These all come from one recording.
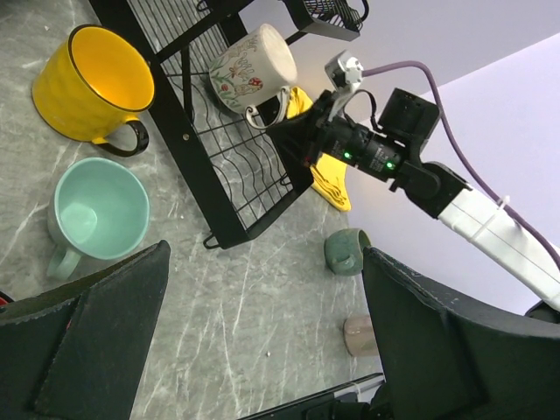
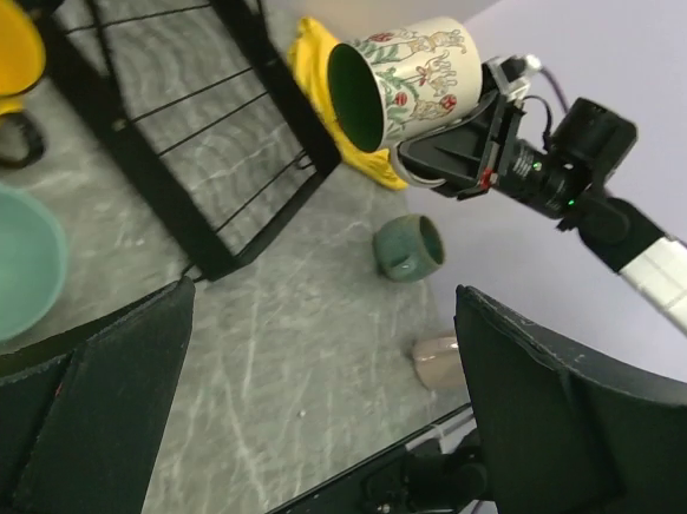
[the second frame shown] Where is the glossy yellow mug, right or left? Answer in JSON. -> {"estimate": "left"}
